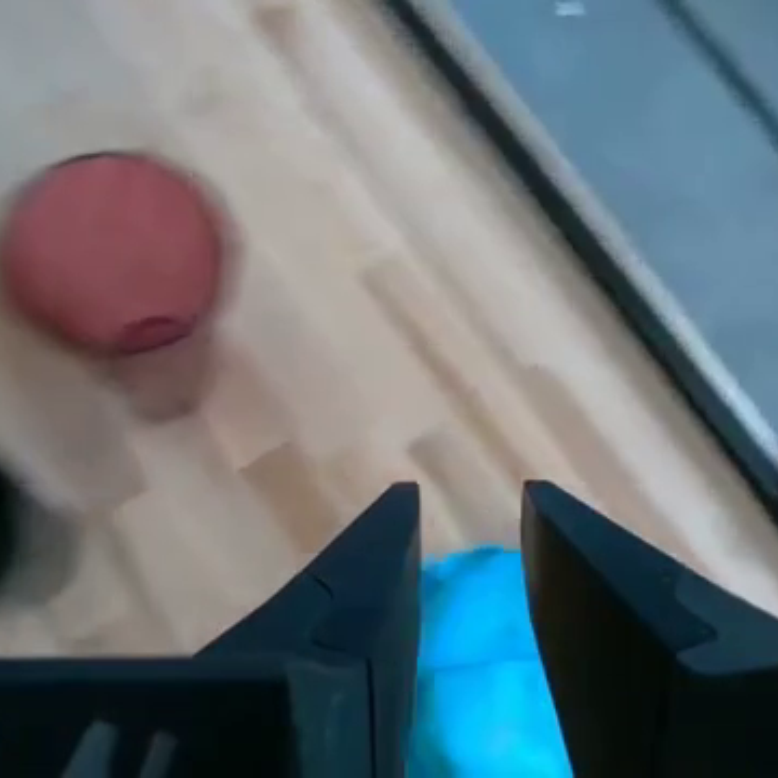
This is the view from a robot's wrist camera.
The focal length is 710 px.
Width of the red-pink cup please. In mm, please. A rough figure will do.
85

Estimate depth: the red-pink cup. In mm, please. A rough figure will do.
300

